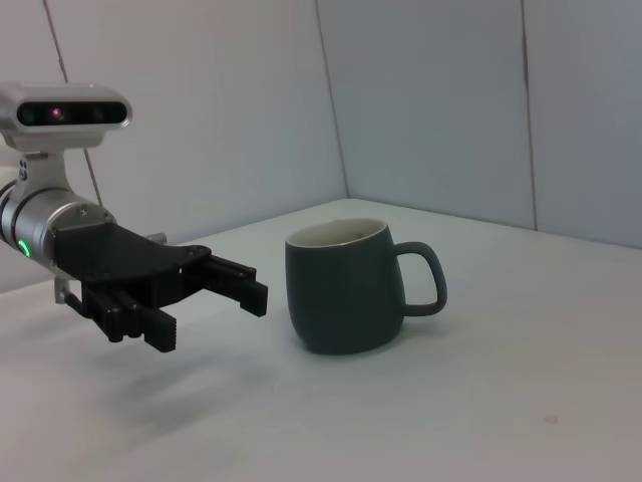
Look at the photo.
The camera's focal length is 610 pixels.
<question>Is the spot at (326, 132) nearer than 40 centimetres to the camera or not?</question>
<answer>no</answer>
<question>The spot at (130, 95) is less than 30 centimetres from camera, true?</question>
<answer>no</answer>
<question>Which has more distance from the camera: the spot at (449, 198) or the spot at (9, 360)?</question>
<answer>Comparing how far the spot at (9, 360) and the spot at (449, 198) are from the camera, the farther is the spot at (449, 198).</answer>
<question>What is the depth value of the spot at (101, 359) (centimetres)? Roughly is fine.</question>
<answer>The camera depth at the spot at (101, 359) is 53 centimetres.</answer>
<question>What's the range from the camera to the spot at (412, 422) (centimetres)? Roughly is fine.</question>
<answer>From the lens, the spot at (412, 422) is about 37 centimetres away.</answer>
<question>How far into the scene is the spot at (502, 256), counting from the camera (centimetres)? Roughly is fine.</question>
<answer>In camera coordinates, the spot at (502, 256) has a depth of 62 centimetres.</answer>
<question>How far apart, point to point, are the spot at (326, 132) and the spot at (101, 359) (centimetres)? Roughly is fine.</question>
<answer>From the spot at (326, 132) to the spot at (101, 359) it is 56 centimetres.</answer>
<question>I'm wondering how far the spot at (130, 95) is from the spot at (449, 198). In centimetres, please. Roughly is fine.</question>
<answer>Going straight from the spot at (449, 198) to the spot at (130, 95) covers 45 centimetres.</answer>
